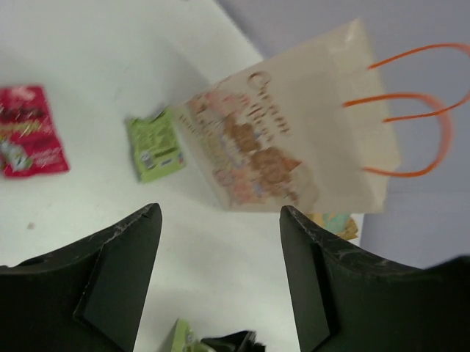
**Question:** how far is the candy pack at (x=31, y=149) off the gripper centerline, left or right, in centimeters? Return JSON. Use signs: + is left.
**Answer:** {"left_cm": 22.0}

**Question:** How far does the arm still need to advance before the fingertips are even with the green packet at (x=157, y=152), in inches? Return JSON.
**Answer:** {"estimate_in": 9.0}

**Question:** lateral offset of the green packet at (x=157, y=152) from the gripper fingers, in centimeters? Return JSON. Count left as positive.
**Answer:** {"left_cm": 10.6}

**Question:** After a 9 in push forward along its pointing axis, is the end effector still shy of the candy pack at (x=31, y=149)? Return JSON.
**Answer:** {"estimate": false}

